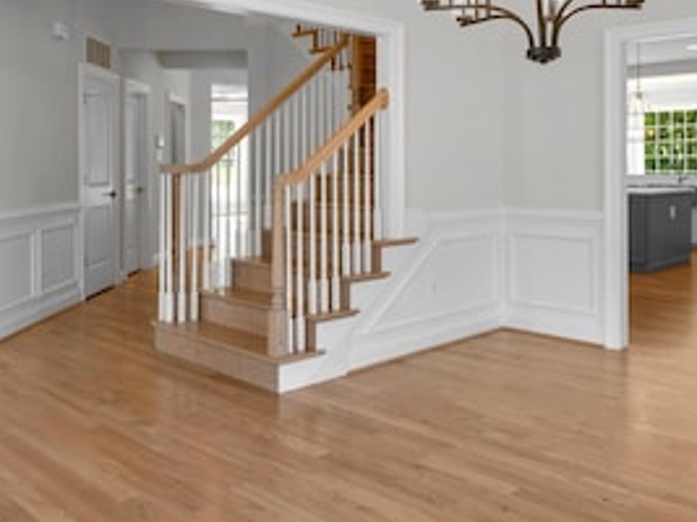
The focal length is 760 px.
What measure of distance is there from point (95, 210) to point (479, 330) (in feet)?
12.8

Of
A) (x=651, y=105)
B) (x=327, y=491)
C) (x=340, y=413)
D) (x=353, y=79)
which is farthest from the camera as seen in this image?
(x=651, y=105)

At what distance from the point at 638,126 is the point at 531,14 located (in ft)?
22.9

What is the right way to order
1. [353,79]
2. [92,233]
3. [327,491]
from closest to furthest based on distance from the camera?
[327,491] < [353,79] < [92,233]

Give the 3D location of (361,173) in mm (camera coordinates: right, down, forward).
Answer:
(100, -589, 4969)

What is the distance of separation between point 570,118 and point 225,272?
2.66 metres

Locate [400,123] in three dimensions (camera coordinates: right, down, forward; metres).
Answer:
(0.36, -0.92, 4.95)

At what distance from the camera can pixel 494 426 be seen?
147 inches

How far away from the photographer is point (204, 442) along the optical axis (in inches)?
144

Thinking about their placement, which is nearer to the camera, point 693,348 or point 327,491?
point 327,491

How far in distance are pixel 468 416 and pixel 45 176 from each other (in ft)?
13.1

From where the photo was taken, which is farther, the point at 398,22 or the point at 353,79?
the point at 353,79

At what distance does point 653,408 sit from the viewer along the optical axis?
391 centimetres

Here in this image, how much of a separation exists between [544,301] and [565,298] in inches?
7.1

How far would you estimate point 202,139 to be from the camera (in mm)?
10847

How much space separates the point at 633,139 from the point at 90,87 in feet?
26.9

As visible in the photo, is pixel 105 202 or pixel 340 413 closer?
pixel 340 413

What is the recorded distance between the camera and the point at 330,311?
184 inches

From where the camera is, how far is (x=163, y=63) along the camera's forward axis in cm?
866

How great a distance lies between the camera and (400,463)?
3344 millimetres

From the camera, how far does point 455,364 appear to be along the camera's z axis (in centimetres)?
486

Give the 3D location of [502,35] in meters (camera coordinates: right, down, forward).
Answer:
(1.19, -1.73, 5.55)

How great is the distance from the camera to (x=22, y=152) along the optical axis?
5.82 meters
